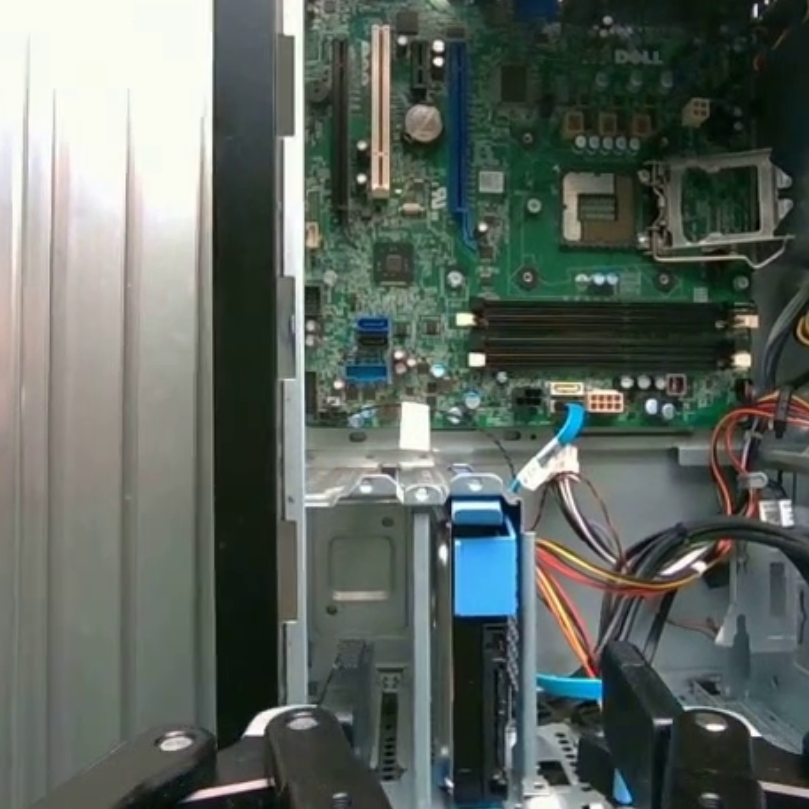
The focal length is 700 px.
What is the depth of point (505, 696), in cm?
24.3
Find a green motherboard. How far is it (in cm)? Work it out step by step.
Position in the image: (491, 144)
Edges: (530, 423), (533, 19)
Size in pixels = sqrt((533 - 530)^2 + (423 - 19)^2) = 404 px
Real size ≈ 22.2 cm
Depth = focal length * real size / size in pixels = 700 * 22.2 / 404 = 38.5 cm
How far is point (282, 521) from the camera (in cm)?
22.1
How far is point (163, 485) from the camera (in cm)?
38.8
